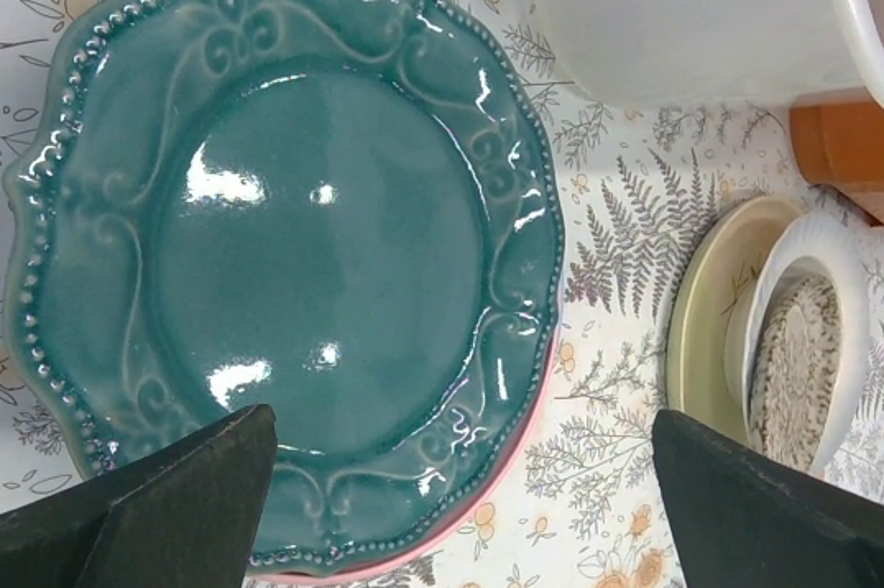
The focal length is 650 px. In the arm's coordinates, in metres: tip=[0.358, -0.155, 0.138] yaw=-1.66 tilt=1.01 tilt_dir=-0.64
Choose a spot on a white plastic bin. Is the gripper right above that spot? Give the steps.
White plastic bin: pixel (651, 25)
Where the gripper would land: (295, 382)
Gap right in the image ~ 0.136 m
Gap up in the image ~ 0.141 m
Image right, in the arm's axes = (cos(yaw), sin(yaw)) = (cos(-1.66), sin(-1.66)) = (-0.089, -0.996)
Image up, in the arm's axes = (-sin(yaw), cos(yaw)) = (0.996, -0.089)
Move = gap right * image right + gap up * image up = 0.136 * (-0.089, -0.996) + 0.141 * (0.996, -0.089) = (0.128, -0.148) m
Target = tip + move = (0.358, -0.155) + (0.128, -0.148) = (0.486, -0.303) m
Distance to move = sqrt(0.128**2 + (-0.148)**2) = 0.196 m
Lined up (within 0.02 m)? 0.196 >= 0.02, so no
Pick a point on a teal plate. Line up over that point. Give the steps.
Teal plate: pixel (281, 186)
Where the gripper would land: (295, 382)
Gap right in the image ~ -0.006 m
Gap up in the image ~ 0.064 m
Image right, in the arm's axes = (cos(yaw), sin(yaw)) = (cos(-1.66), sin(-1.66)) = (-0.089, -0.996)
Image up, in the arm's axes = (-sin(yaw), cos(yaw)) = (0.996, -0.089)
Move = gap right * image right + gap up * image up = -0.006 * (-0.089, -0.996) + 0.064 * (0.996, -0.089) = (0.064, 0.000) m
Target = tip + move = (0.358, -0.155) + (0.064, 0.000) = (0.422, -0.155) m
Distance to move = sqrt(0.064**2 + 0.000**2) = 0.064 m
Lined up before moving (within 0.02 m)? 0.064 >= 0.02, so no
